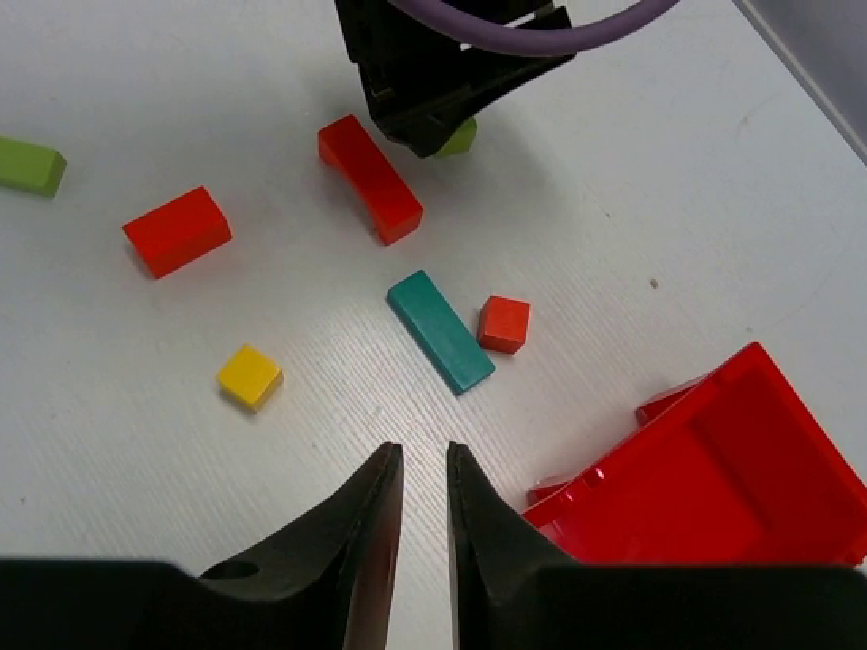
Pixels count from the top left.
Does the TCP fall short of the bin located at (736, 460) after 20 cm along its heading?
Nope
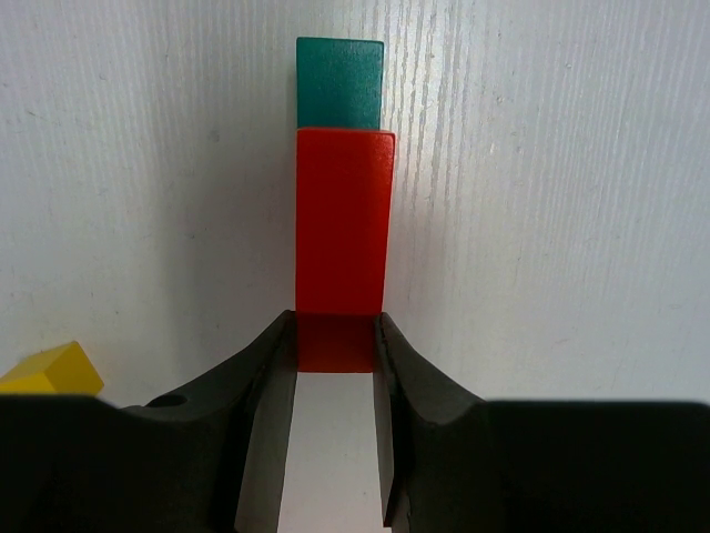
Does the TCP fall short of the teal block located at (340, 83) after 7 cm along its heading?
Nope
